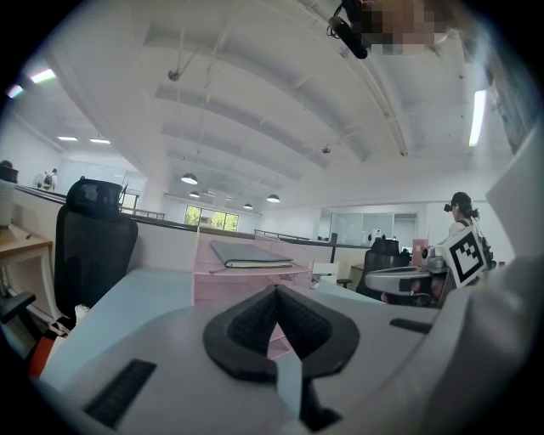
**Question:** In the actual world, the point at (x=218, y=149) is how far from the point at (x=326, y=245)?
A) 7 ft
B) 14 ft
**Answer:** B

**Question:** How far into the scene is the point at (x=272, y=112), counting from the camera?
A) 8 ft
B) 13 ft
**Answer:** A

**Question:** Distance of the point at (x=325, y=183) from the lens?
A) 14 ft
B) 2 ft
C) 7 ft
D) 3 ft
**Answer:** A

